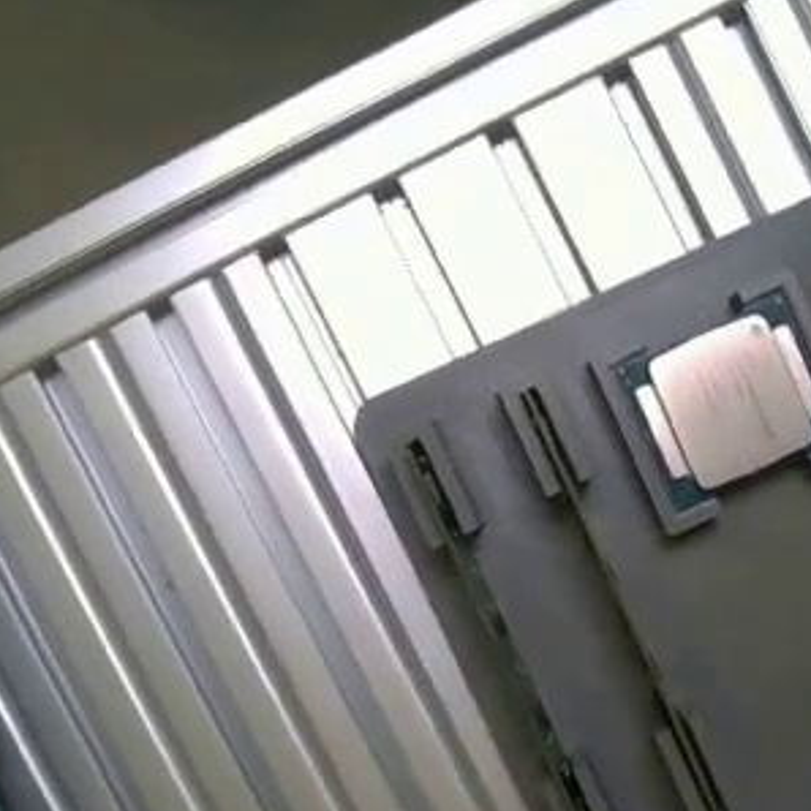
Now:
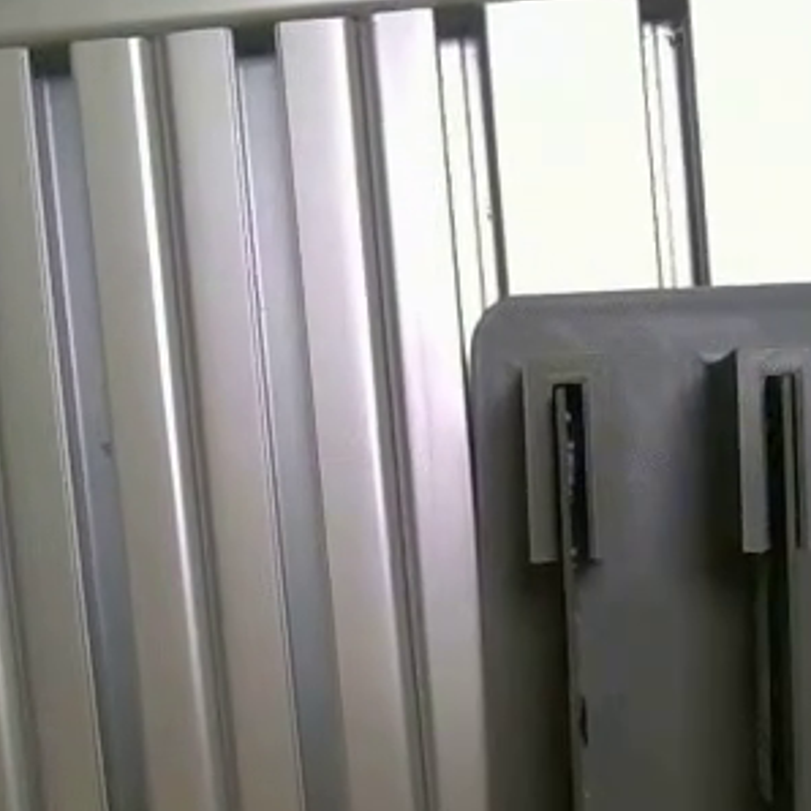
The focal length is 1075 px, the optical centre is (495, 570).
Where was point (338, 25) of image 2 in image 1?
[207, 284]
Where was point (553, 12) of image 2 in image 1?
[327, 224]
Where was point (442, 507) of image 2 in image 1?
[378, 539]
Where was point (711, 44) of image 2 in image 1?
[425, 204]
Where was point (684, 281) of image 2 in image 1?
[466, 349]
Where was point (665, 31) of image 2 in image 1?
[396, 206]
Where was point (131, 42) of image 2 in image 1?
[90, 342]
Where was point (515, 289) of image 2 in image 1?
[368, 394]
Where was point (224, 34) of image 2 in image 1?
[142, 315]
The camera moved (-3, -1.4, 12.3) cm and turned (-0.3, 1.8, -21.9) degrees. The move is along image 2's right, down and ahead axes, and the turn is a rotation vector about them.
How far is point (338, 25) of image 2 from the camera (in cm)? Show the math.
Match in image 1: (207, 284)
Lens distortion: small
Without the rotation = (207, 284) rotated by (0.3, -1.8, 21.9) degrees = (301, 182)
Parallax in y = 182 − 25 = 157 px
Pixels from centre = 182 − 570 = -388 px
Depth = (focal length × move down − pixels from centre × move ahead) ÷ parallax = (1075 × (-1.4) − (-388) × 12.3) ÷ 157 = (-1505 − (-4772.4)) ÷ 157 = 3267.4 ÷ 157 = 20.8 cm
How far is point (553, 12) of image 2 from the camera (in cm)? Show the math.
Match in image 1: (327, 224)
Lens distortion: small
Without the rotation = (327, 224) rotated by (0.3, -1.8, 21.9) degrees = (436, 172)
Parallax in y = 172 − 12 = 160 px
Pixels from centre = 172 − 570 = -398 px
Depth = (focal length × move down − pixels from centre × move ahead) ÷ parallax = (1075 × (-1.4) − (-398) × 12.3) ÷ 160 = (-1505 − (-4895.4)) ÷ 160 = 3390.4 ÷ 160 = 21.2 cm
